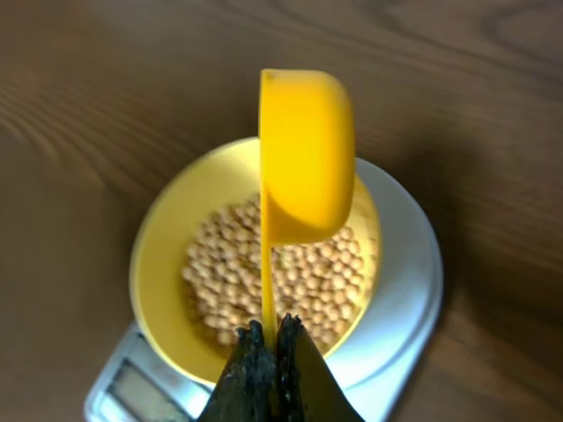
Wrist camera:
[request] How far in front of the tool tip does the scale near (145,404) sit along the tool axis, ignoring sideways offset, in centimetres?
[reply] 9.5
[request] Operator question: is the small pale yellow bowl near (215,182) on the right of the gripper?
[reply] No.
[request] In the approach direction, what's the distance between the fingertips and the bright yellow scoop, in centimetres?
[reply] 4.4
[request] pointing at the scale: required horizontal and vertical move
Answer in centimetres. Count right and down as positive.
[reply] [-6.9, 12.5]
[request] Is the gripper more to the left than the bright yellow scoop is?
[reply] Yes.
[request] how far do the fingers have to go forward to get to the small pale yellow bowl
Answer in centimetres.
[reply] 13.2
